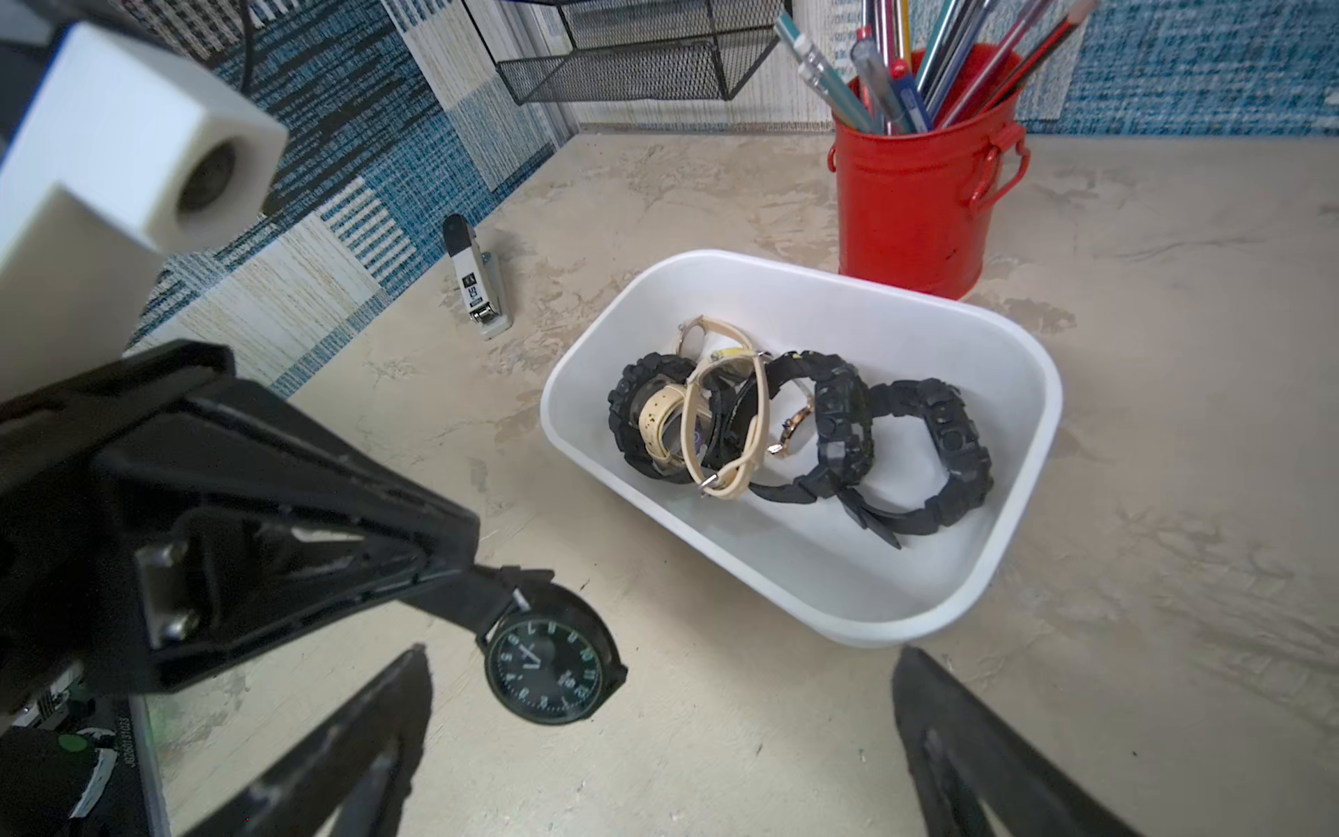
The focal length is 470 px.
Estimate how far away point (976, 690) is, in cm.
20.1
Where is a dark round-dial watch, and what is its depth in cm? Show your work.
Pixel: (555, 669)
Edge pixels: (507, 616), (598, 707)
Span in the image = sqrt((598 - 507)^2 + (707 - 616)^2) = 129 px
Actual span ≈ 4.8 cm
Depth = focal length * actual span / span in the image = 470 * 4.8 / 129 = 17.5 cm
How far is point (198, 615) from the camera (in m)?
0.125
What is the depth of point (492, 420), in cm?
40.1
